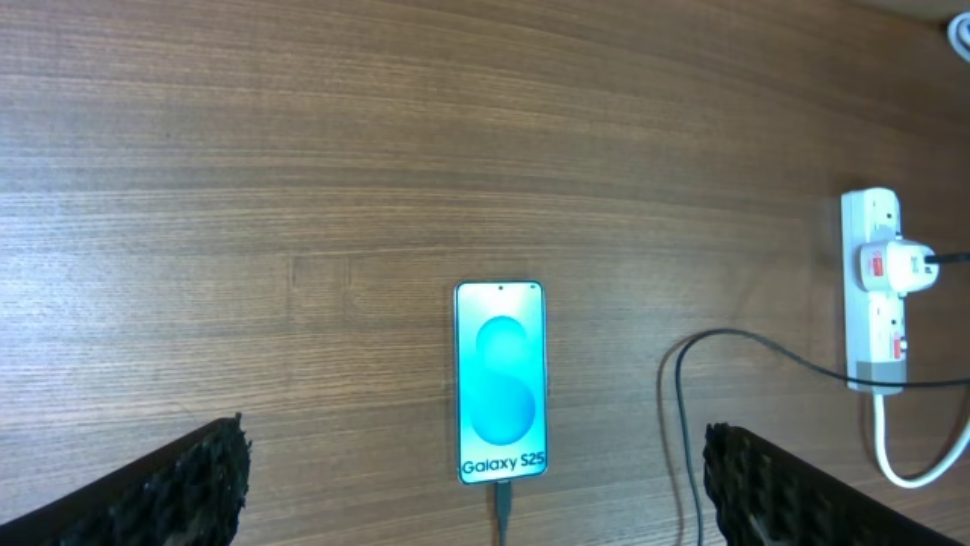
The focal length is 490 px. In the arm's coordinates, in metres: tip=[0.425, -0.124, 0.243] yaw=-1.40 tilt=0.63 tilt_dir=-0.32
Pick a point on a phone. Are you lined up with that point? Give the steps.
Phone: at (500, 305)
Spot straight below the gripper: (361, 354)
Gap right in the picture ≈ 0.099 m
Gap up in the picture ≈ 0.036 m
Picture right, in the arm's axes = (cos(yaw), sin(yaw)) = (cos(-1.40), sin(-1.40)) = (0.170, -0.985)
Picture up, in the arm's axes = (-sin(yaw), cos(yaw)) = (0.985, 0.170)
Move = gap right × picture right + gap up × picture up = 0.099 × (0.170, -0.985) + 0.036 × (0.985, 0.170) = (0.052, -0.091) m
Goal = tip + move = (0.425, -0.124) + (0.052, -0.091) = (0.477, -0.215) m
Length of the move = √(0.052² + (-0.091)²) = 0.105 m
Lined up (within 0.02 m)? 0.105 ≥ 0.02, so no
